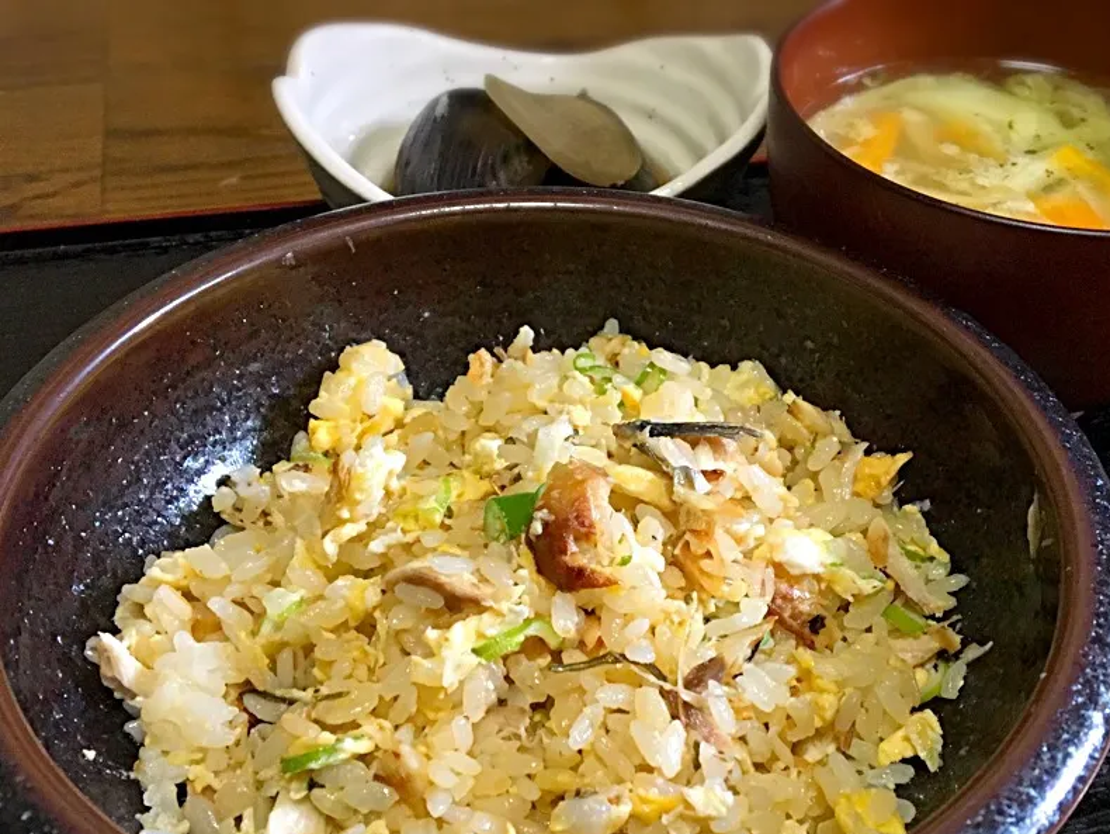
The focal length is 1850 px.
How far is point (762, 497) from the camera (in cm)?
36.2
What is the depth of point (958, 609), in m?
0.362
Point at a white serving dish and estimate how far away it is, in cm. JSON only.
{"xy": [419, 65], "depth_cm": 47.5}
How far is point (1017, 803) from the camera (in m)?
0.294
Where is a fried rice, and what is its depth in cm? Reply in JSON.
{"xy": [538, 651], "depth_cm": 33.8}
